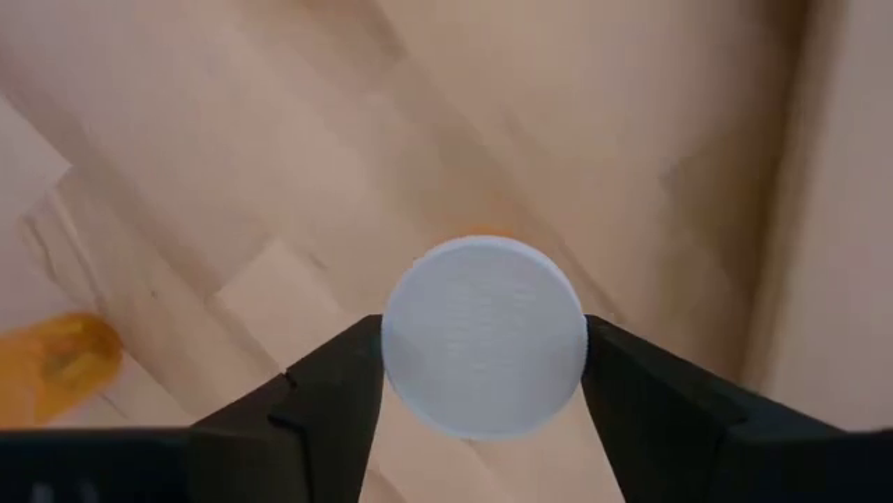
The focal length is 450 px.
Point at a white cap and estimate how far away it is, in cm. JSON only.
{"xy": [484, 322], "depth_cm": 9.4}
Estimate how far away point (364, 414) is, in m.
0.084
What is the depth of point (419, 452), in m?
0.212
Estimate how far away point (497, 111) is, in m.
0.183
